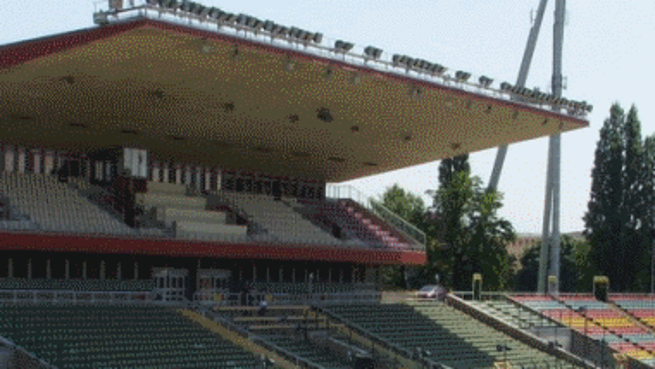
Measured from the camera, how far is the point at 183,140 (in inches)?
2256

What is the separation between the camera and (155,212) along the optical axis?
56.2m

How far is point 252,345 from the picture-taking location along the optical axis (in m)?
51.9

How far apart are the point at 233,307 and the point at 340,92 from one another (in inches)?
365

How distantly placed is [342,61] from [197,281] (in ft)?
43.8

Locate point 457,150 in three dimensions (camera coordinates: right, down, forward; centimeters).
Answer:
(567, -146, 6560)

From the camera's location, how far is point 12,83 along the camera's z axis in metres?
45.6

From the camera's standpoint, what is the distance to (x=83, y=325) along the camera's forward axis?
155 feet

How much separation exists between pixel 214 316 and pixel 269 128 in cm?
826

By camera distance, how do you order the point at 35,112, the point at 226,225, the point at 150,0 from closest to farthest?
the point at 150,0, the point at 35,112, the point at 226,225

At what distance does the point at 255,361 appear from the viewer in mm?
50109

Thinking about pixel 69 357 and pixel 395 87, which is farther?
pixel 395 87

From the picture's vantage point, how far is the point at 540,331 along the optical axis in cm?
6906

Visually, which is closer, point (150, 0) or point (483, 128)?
point (150, 0)

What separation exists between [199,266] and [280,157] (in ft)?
23.9

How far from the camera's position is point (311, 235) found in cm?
6436

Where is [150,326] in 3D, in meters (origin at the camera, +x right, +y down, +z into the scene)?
(-5.92, 4.76, 49.84)

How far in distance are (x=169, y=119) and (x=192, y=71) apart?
21.9 feet

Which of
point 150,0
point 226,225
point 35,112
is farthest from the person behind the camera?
point 226,225

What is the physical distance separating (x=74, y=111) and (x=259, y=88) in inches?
247

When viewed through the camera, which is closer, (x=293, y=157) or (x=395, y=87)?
(x=395, y=87)

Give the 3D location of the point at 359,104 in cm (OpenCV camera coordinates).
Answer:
(116, -293, 5507)

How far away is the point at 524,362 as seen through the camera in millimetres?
62413
